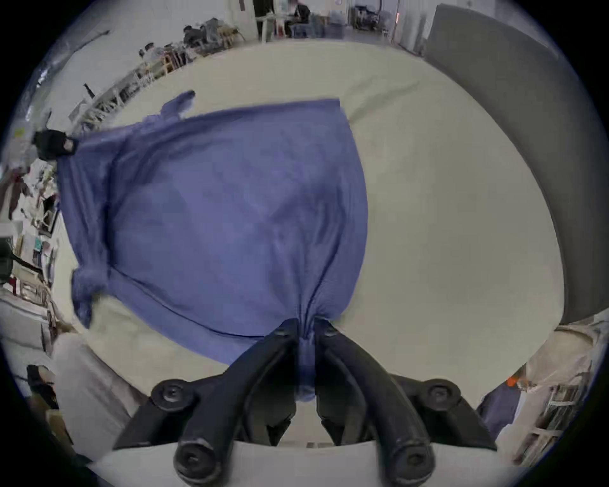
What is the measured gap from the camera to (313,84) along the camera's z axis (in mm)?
290
